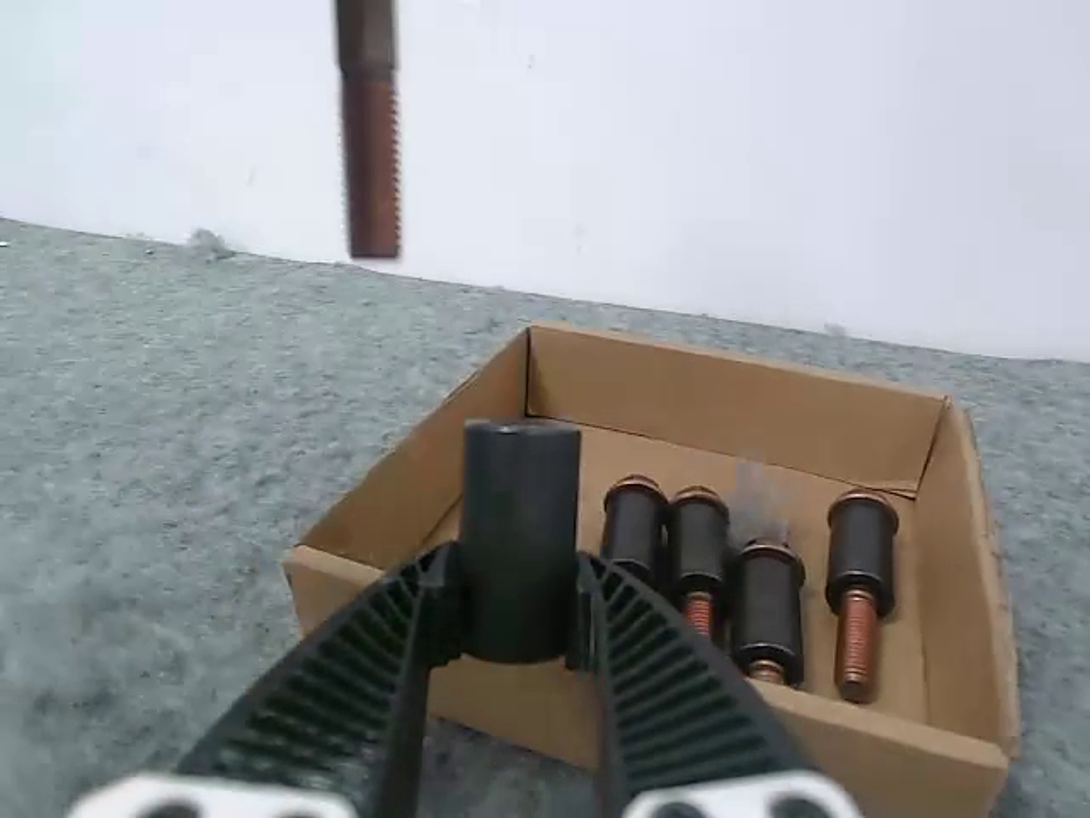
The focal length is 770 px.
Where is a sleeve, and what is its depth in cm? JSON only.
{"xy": [520, 542], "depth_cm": 11.6}
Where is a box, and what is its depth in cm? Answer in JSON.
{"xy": [733, 397], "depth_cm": 28.0}
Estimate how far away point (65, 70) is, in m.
0.499
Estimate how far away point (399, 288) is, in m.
0.464
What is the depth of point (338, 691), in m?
0.088
